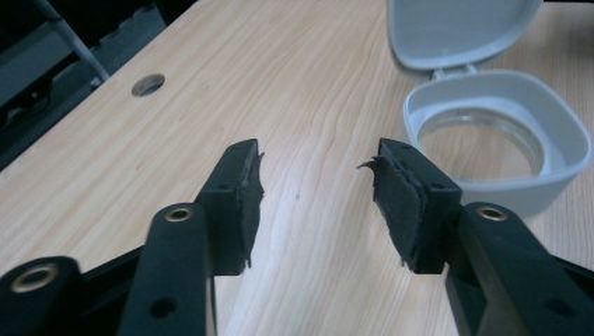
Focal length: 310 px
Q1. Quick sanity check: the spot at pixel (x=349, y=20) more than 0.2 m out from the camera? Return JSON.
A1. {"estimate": true}

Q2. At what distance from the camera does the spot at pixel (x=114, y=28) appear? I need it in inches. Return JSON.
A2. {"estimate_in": 75.6}

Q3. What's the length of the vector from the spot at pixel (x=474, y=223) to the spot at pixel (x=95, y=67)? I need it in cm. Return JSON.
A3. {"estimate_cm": 184.4}

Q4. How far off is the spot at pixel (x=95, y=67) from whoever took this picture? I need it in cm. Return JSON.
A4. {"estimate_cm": 150.2}

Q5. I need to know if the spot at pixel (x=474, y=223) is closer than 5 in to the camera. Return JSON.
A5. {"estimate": true}

